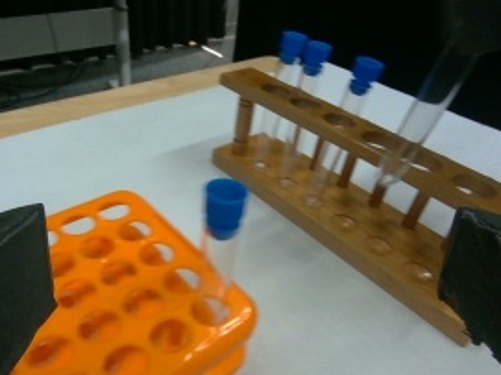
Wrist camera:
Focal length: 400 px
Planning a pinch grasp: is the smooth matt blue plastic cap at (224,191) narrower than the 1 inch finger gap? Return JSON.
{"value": true}
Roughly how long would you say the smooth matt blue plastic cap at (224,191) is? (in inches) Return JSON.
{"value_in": 0.9}
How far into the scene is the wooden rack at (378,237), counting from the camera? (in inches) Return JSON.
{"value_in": 11.3}
